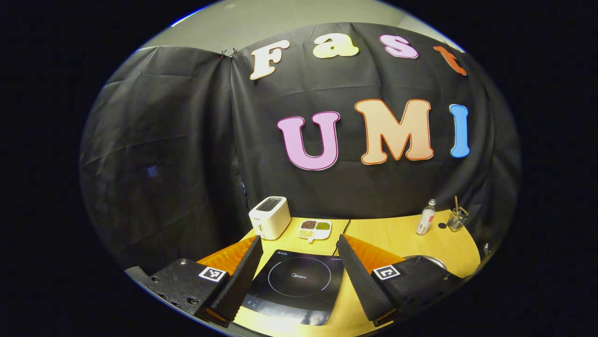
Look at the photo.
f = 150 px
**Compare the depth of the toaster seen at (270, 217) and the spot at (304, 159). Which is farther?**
The spot at (304, 159).

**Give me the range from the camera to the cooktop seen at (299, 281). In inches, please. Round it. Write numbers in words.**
Thirteen inches.

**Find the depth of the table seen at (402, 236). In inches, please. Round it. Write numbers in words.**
Nineteen inches.

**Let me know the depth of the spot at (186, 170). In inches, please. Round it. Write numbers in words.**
Twenty inches.

